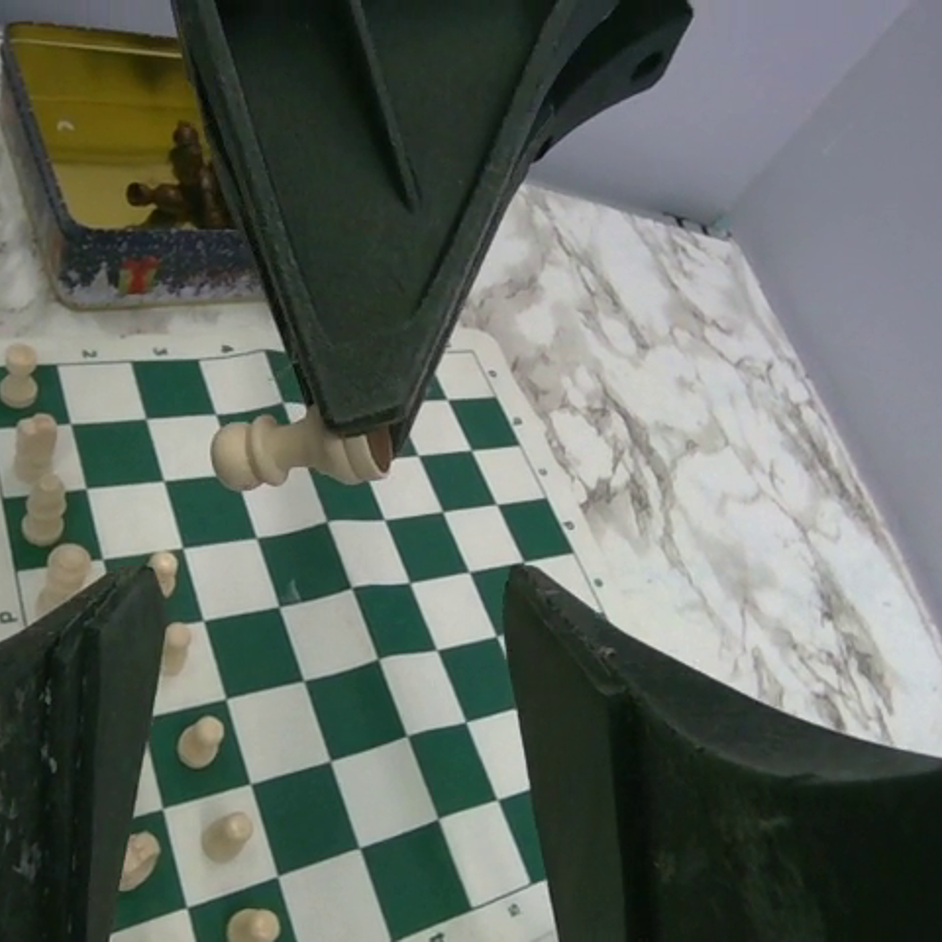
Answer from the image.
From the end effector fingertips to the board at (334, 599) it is 26cm.
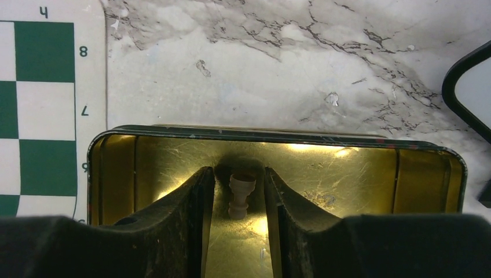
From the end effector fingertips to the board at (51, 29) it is 15cm.
